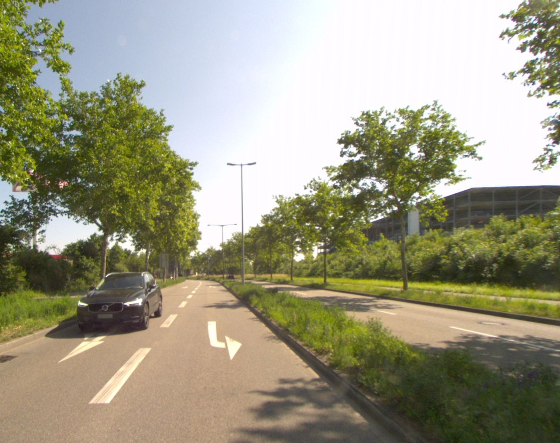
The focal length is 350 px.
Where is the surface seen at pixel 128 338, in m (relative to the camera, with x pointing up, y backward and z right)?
(-3.01, -8.34, -3.97)

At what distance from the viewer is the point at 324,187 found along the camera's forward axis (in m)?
38.3

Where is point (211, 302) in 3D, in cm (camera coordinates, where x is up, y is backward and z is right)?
(-436, -1864, -382)

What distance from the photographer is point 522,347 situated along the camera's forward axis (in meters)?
8.85

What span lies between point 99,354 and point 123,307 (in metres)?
1.89

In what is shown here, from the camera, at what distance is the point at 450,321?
1312 centimetres

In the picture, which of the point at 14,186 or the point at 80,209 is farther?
the point at 80,209

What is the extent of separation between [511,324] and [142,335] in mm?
11403

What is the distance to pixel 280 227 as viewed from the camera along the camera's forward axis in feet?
168

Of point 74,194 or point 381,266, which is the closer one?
point 74,194

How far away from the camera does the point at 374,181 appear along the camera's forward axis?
23705 millimetres

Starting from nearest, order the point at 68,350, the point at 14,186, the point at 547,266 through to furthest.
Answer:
the point at 68,350 < the point at 14,186 < the point at 547,266

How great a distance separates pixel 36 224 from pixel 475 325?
67.3 feet

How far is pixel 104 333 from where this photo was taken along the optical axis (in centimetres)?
898

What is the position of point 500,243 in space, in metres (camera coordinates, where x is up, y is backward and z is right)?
(-2.39, -38.55, 19.83)

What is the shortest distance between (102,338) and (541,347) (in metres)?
10.4

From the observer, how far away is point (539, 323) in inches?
469

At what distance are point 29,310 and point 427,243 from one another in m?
47.7

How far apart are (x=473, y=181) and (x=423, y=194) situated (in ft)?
9.36

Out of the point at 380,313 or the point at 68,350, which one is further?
the point at 380,313

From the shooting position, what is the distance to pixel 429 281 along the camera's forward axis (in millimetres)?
40186

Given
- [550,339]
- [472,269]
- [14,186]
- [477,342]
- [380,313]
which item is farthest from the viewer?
[472,269]

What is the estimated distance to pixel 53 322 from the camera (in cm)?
938
